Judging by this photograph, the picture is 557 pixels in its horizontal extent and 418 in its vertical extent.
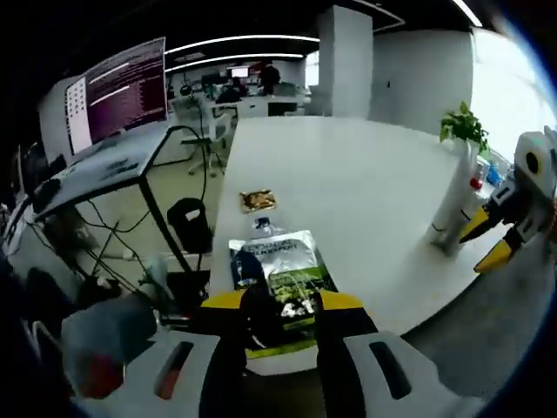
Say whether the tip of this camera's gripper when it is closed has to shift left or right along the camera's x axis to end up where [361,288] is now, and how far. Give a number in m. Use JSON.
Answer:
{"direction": "right", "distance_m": 0.099}

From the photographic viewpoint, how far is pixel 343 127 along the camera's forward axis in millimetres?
847

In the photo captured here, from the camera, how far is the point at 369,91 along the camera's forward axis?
2.458 meters

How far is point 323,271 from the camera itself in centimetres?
21.7

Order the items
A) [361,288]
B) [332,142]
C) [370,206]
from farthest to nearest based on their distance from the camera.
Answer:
[332,142], [370,206], [361,288]

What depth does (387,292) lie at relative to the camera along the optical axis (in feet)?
0.609

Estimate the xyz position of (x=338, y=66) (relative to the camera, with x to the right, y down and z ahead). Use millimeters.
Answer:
(884, -2239, 2169)

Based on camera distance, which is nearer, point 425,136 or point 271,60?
point 425,136

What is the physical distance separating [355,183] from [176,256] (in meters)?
0.764

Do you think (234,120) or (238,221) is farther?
(234,120)

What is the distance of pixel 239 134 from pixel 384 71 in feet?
12.412

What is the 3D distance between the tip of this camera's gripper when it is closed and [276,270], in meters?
0.099

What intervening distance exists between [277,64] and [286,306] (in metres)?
5.674

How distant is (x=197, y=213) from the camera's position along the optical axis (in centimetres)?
114.2

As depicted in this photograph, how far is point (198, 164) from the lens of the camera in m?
2.162

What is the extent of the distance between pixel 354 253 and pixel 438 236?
0.163 metres

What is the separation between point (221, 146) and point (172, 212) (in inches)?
57.04

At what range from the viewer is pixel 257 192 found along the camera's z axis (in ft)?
1.178

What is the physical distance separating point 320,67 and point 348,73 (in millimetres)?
614

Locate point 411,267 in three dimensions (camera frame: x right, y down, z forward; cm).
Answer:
(18.6, 8.5, 20.8)

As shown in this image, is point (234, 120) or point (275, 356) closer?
point (275, 356)

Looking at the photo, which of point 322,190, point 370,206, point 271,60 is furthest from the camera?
point 271,60

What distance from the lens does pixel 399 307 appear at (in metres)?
0.165

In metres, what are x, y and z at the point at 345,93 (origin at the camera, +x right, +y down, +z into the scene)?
(1.030, -1.879, 2.460)

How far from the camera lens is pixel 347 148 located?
579 millimetres

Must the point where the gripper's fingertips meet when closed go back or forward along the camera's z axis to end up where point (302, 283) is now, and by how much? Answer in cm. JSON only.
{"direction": "forward", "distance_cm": 8.0}

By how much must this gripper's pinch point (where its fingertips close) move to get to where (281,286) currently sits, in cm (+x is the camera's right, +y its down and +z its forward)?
(0.2, 4.0, 7.7)
